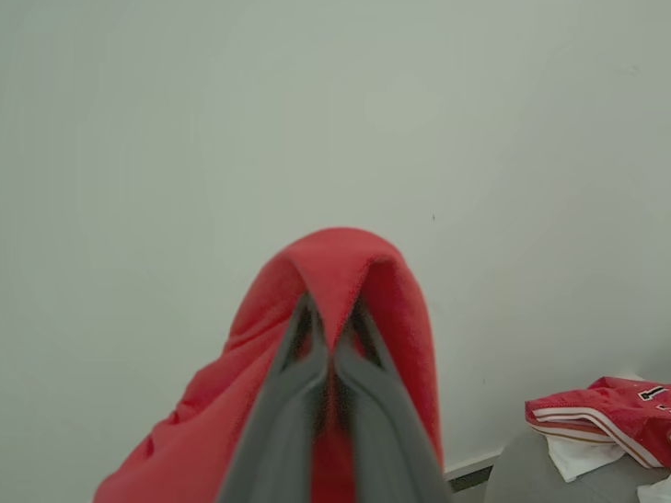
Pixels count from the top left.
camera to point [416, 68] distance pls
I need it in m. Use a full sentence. The camera sees point [416, 68] at a depth of 0.679 meters.
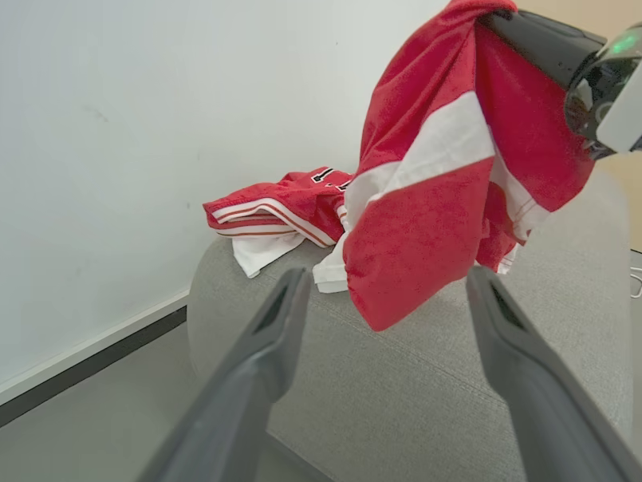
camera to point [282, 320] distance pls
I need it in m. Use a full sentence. The camera sees point [282, 320] at a depth of 0.093 meters.
